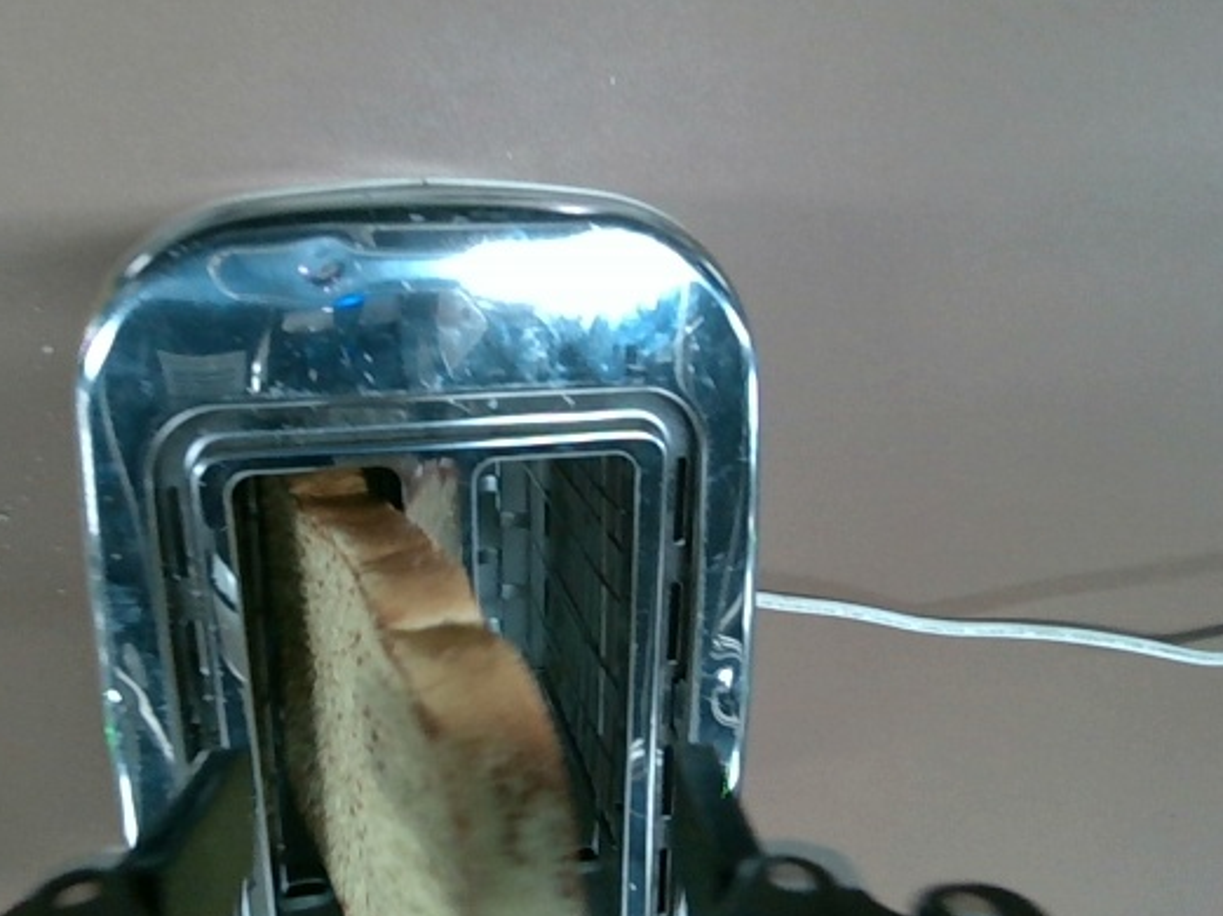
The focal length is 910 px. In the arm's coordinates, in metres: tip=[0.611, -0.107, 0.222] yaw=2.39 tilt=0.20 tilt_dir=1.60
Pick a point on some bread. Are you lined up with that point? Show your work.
Bread: at (428, 771)
Going straight down, the gripper lands at: (459, 776)
Offset right in the picture ≈ -0.006 m
Offset up in the picture ≈ 0.017 m
Picture right, in the arm's axes = (cos(yaw), sin(yaw)) = (cos(2.39), sin(2.39)) = (-0.731, 0.683)
Picture up, in the arm's axes = (-sin(yaw), cos(yaw)) = (-0.683, -0.731)
Move = offset right × picture right + offset up × picture up = -0.006 × (-0.731, 0.683) + 0.017 × (-0.683, -0.731) = (-0.007, -0.017) m
New position = tip + move = (0.611, -0.107) + (-0.007, -0.017) = (0.604, -0.124) m
Distance to move = √((-0.007)² + (-0.017)²) = 0.018 m
Lined up (within 0.02 m)? 0.018 < 0.02, so yes
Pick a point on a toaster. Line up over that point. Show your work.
Toaster: at (531, 348)
Going straight down, the gripper lands at: (459, 776)
Offset right in the picture ≈ 0.021 m
Offset up in the picture ≈ 0.070 m
Picture right, in the arm's axes = (cos(yaw), sin(yaw)) = (cos(2.39), sin(2.39)) = (-0.731, 0.683)
Picture up, in the arm's axes = (-sin(yaw), cos(yaw)) = (-0.683, -0.731)
Move = offset right × picture right + offset up × picture up = 0.021 × (-0.731, 0.683) + 0.070 × (-0.683, -0.731) = (-0.063, -0.037) m
New position = tip + move = (0.611, -0.107) + (-0.063, -0.037) = (0.548, -0.144) m
Distance to move = √((-0.063)² + (-0.037)²) = 0.073 m
Lined up before the move (within 0.02 m)? 0.073 ≥ 0.02, so no
